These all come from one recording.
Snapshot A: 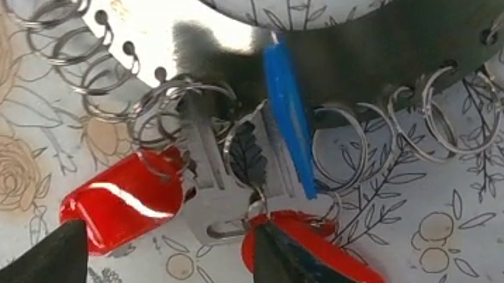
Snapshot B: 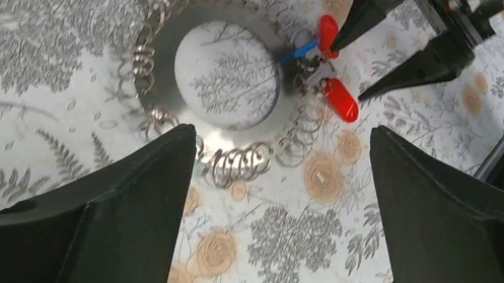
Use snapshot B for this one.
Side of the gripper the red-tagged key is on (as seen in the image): right
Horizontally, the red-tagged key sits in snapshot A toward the left.
